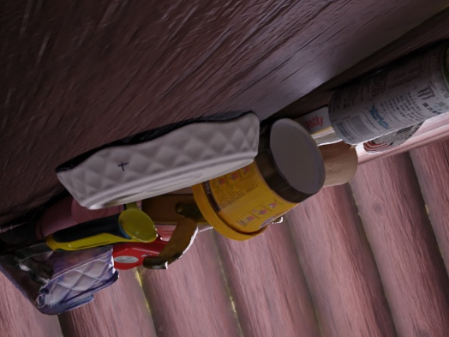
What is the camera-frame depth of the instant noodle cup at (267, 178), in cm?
89.1
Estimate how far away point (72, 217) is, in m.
0.979
